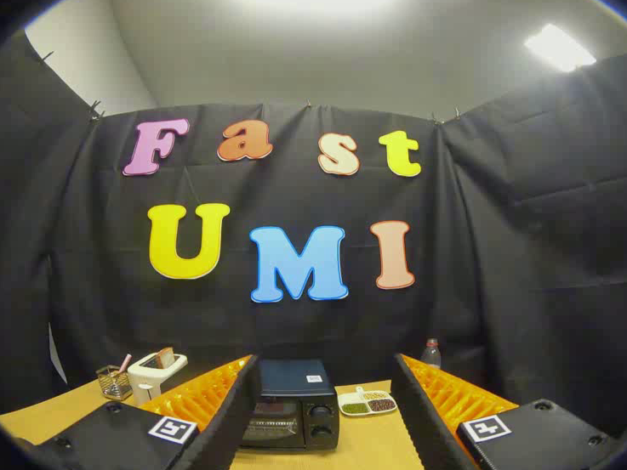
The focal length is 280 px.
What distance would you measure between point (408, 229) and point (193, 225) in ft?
2.76

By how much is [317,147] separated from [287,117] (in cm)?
24.9

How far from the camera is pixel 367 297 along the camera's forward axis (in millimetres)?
973

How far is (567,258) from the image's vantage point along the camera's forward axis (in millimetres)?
629

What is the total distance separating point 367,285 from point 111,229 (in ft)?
3.42

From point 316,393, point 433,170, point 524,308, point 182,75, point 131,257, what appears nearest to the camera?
point 316,393

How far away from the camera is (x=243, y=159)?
110.7 cm

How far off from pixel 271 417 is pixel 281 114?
132.7cm

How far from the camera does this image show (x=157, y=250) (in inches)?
36.06

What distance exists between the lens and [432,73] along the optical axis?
1.76 m

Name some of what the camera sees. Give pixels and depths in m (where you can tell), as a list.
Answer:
- small wire holder (115, 381)
- small black toaster oven (292, 415): 0.393 m
- white toaster-like appliance (155, 376): 0.487 m
- white divided dish (366, 402): 0.622 m
- bottle (431, 353): 0.639 m

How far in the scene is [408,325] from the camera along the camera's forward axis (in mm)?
956

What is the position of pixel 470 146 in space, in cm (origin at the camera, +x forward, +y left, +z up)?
(113.2, -74.1, 50.4)

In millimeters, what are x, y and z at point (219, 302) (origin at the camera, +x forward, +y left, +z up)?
(891, 322, -258)

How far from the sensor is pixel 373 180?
1.15 metres

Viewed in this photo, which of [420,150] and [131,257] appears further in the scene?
[420,150]

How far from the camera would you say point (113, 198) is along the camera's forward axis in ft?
3.12

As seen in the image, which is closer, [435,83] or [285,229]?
[285,229]
